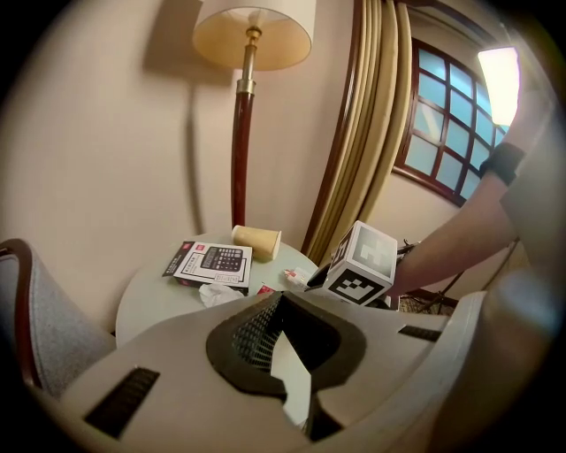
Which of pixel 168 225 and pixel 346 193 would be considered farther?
pixel 346 193

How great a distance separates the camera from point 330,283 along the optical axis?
15.7 cm

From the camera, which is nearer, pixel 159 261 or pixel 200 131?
pixel 159 261

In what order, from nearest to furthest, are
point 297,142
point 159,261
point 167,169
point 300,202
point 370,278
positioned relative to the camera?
point 370,278
point 159,261
point 167,169
point 297,142
point 300,202

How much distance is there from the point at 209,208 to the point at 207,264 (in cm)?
59.2

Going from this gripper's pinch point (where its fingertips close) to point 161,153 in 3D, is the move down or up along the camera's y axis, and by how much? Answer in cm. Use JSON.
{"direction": "up", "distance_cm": 33.3}

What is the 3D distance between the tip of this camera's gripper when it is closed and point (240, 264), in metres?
0.21

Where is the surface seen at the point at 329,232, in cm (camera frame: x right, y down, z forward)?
(32.4, 5.6, 82.8)

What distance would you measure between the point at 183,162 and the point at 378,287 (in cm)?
75.4

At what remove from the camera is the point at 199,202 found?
0.68 meters

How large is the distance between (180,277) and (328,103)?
2.803 feet

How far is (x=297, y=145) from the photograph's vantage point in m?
0.64

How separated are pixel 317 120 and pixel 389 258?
693 millimetres

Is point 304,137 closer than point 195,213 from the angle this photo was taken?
Yes

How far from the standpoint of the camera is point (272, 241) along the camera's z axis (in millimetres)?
341

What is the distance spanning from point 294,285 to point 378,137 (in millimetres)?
716

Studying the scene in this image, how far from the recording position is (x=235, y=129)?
1.309 ft

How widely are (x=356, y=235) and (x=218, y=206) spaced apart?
2.785ft

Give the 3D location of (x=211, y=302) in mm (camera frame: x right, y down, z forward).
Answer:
(-128, 150, 218)

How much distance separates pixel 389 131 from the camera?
452 mm

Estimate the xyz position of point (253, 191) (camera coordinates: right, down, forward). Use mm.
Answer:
(-170, -213, 864)

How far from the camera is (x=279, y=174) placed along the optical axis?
2.451 feet

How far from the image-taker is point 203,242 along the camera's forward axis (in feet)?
1.15

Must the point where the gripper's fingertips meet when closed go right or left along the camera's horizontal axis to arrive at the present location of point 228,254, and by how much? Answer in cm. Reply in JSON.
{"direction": "left", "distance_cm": 12.9}

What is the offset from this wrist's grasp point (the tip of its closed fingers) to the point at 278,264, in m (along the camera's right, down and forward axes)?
(-0.010, 0.059, 0.251)

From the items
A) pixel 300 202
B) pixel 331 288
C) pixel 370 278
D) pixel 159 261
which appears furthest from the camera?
pixel 300 202

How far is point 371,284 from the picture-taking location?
0.418 ft
